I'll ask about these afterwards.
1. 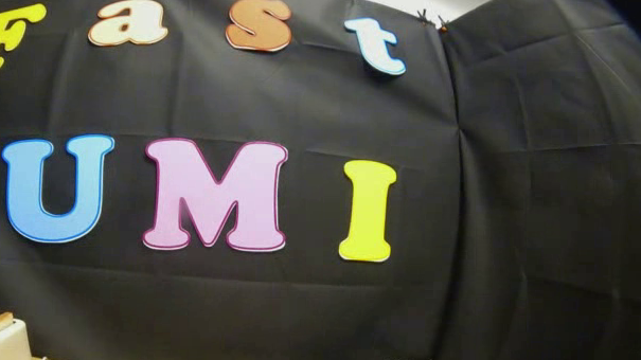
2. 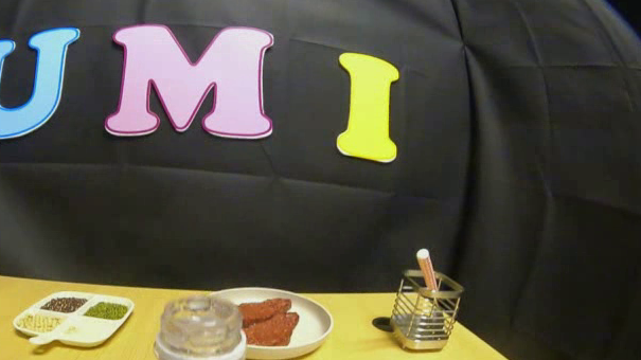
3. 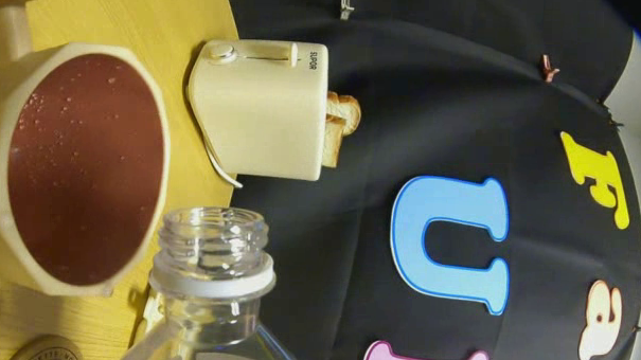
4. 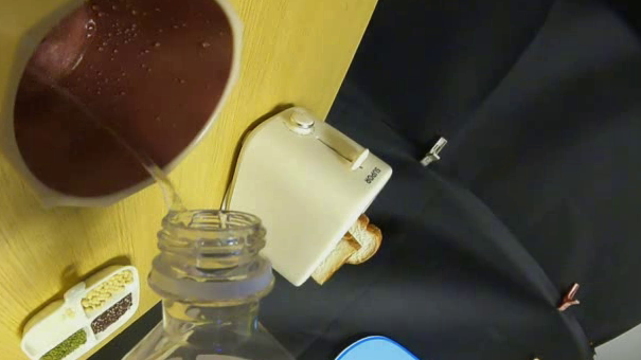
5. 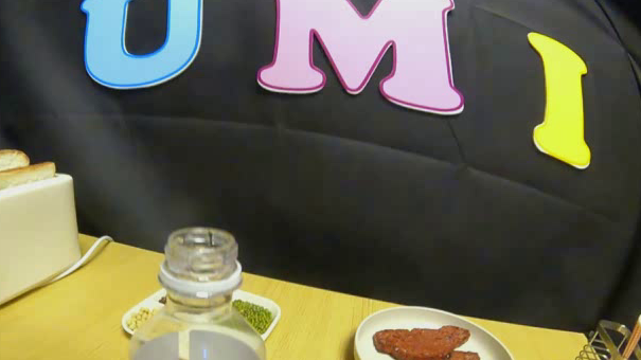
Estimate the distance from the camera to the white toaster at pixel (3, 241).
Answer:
27.9 cm
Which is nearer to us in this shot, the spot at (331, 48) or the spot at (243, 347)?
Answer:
the spot at (243, 347)
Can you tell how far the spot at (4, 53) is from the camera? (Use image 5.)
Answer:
59.1 cm
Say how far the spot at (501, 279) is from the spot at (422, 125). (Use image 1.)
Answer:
61.2 cm
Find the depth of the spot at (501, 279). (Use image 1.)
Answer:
97.1 cm
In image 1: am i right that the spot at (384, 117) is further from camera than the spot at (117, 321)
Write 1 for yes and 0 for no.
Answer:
1
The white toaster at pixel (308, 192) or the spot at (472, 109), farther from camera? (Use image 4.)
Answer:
the spot at (472, 109)
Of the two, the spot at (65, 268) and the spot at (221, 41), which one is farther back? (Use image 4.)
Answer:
the spot at (65, 268)
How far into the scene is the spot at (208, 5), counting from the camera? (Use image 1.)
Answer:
97.4 cm
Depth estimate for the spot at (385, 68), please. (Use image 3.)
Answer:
92.3 cm
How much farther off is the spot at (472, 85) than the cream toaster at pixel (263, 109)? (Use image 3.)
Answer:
57.1 cm
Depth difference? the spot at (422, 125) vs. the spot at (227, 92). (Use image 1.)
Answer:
23.5 cm
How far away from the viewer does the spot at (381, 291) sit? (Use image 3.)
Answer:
64.0 cm
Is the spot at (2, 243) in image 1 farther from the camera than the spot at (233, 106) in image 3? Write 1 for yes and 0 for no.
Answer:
1
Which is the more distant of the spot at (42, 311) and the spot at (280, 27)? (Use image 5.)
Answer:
the spot at (280, 27)
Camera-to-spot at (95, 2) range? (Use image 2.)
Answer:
62.1 cm
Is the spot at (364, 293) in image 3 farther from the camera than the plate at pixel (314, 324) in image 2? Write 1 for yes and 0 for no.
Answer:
1
